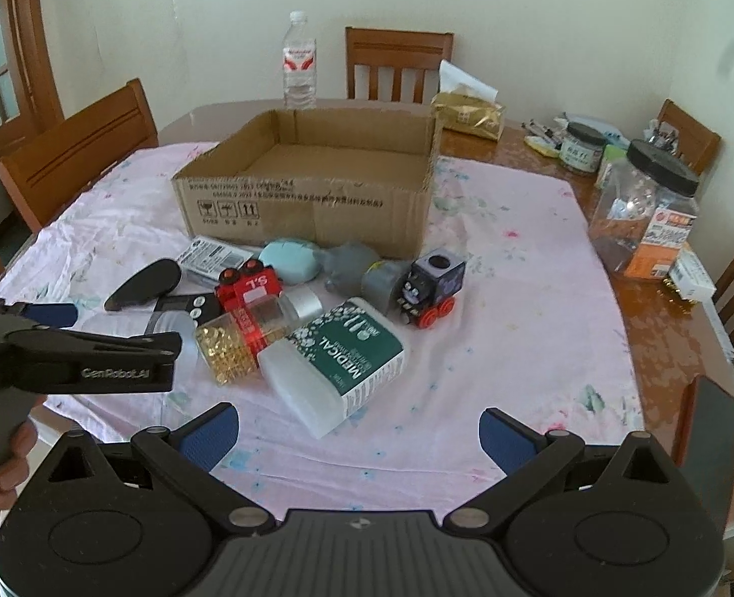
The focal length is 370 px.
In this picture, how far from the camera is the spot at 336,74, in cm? 124.8 cm
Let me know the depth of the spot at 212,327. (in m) 0.239 m
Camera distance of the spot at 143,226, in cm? 38.8 cm
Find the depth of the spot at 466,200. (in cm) 43.4 cm
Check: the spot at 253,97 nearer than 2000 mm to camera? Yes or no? yes
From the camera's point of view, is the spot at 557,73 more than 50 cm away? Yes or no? yes
